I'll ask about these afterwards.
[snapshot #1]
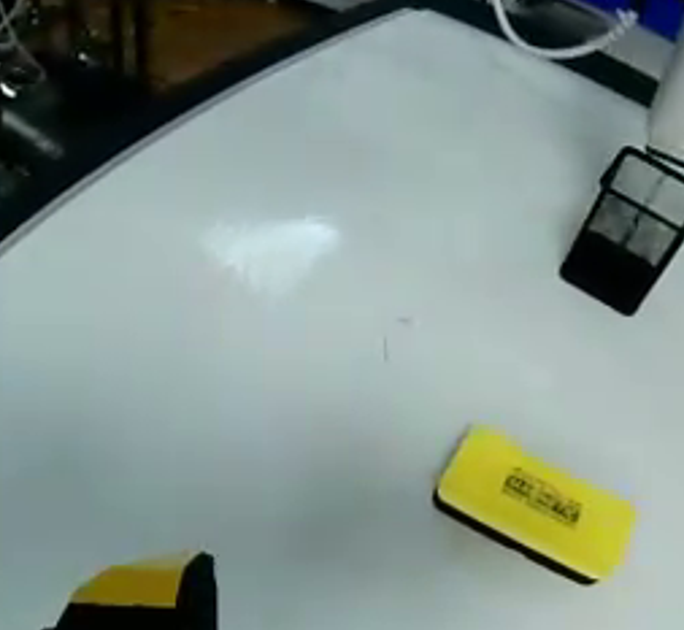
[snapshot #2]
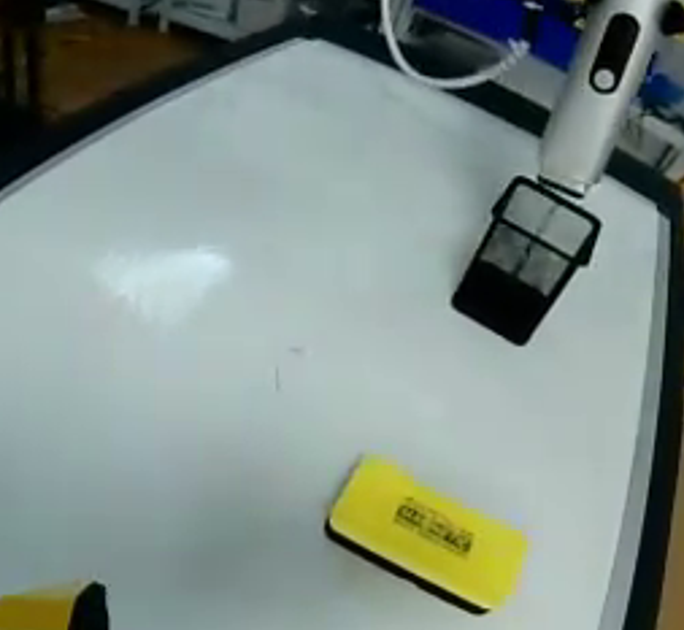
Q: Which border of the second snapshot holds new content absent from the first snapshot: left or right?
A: right
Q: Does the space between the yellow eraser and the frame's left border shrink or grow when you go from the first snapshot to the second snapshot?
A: shrink
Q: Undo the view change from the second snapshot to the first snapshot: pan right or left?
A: right
